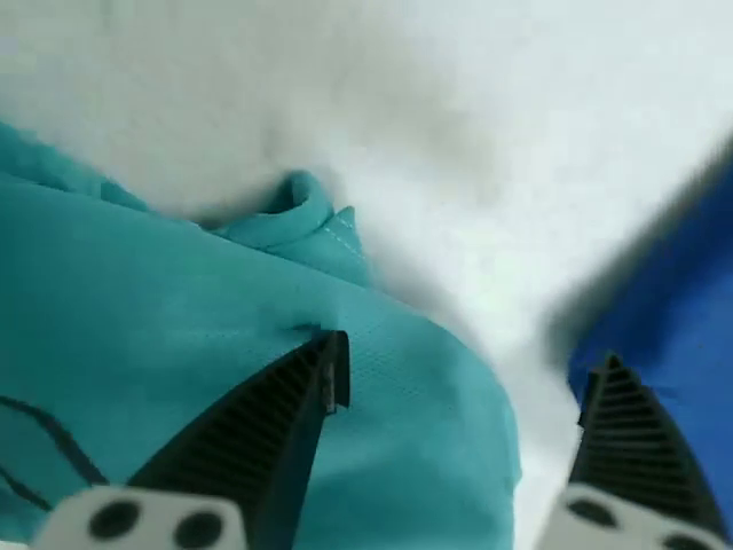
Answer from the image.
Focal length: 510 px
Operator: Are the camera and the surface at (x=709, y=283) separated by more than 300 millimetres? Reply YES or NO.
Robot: NO
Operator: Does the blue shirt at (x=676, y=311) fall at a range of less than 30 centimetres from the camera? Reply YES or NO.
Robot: YES
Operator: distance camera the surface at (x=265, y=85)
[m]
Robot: approx. 0.147 metres
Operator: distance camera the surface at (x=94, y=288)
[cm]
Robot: approx. 13.4 centimetres
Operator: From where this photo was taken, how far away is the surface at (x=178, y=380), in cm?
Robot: approx. 13.6 centimetres
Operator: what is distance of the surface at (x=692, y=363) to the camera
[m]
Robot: approx. 0.146 metres
